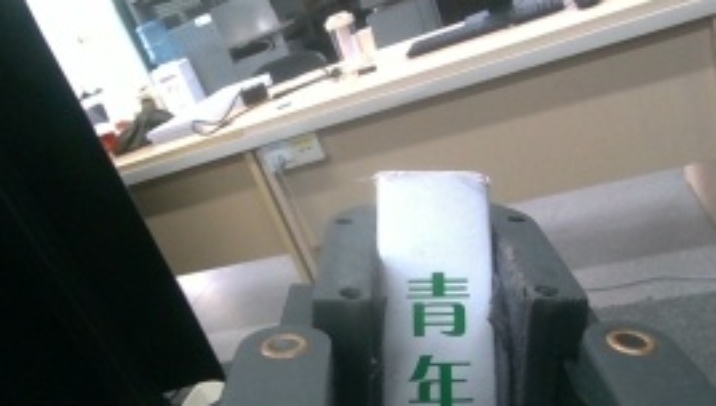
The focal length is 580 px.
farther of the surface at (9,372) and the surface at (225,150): the surface at (225,150)
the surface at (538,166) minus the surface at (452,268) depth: 1.37 metres
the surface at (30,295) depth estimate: 1.46 metres
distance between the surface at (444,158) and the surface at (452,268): 1.44 metres
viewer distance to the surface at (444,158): 1.50 metres
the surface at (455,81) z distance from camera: 1.40 metres
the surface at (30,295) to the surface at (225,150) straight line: 0.61 metres
